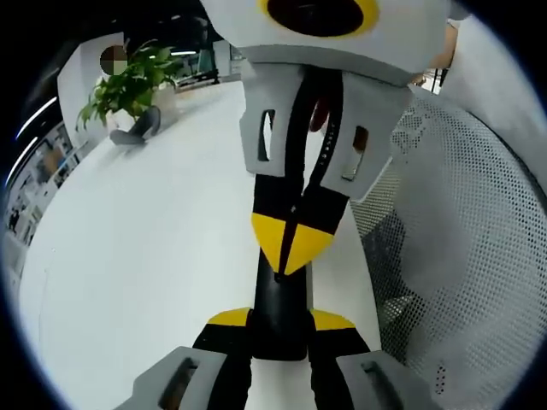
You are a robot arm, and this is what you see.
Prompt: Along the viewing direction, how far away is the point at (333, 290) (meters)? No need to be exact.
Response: 0.13 meters

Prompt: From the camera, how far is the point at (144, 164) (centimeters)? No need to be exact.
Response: 27 centimeters

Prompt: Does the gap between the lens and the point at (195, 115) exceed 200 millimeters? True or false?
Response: true

